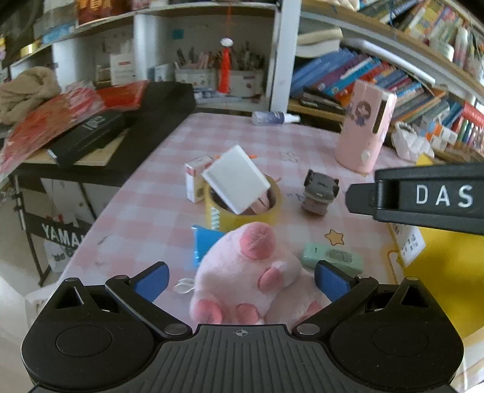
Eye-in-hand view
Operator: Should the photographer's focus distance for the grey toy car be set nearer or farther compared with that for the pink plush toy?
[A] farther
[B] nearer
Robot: A
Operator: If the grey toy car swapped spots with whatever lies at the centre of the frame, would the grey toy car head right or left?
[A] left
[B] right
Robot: A
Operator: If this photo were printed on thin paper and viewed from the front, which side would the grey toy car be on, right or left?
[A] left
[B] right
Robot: B
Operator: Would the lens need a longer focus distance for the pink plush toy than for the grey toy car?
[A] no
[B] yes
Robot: A
